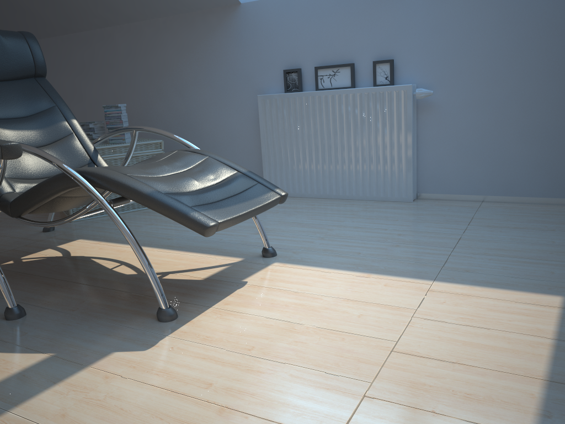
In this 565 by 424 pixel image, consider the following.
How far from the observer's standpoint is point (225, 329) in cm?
170

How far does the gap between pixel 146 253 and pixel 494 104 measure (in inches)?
91.9

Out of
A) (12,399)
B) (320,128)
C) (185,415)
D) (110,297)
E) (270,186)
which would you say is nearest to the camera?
(185,415)

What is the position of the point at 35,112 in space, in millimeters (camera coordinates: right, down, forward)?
(-1370, -549, 2715)

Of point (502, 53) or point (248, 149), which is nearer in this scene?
point (502, 53)

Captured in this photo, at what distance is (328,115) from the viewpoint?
3556mm

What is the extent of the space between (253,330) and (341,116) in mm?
2189

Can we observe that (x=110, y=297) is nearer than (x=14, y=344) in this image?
No

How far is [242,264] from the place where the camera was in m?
2.37

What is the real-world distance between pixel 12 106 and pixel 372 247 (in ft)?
6.75

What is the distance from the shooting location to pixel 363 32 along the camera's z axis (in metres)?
3.42

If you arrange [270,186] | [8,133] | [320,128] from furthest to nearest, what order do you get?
[320,128]
[8,133]
[270,186]

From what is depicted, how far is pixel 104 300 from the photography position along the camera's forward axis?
2.04 meters

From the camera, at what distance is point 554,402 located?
3.95 feet

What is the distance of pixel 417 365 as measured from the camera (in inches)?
55.3

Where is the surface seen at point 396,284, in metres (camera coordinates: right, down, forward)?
(0.47, 0.30, 1.99)

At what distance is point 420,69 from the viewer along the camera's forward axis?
330cm

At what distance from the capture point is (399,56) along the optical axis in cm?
334

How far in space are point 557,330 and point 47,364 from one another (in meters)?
1.62

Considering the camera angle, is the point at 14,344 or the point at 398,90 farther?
the point at 398,90

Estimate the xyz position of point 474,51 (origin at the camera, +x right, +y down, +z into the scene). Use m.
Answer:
(1.22, -1.02, 3.11)

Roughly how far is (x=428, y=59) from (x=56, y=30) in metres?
3.58

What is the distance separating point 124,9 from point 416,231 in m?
3.15
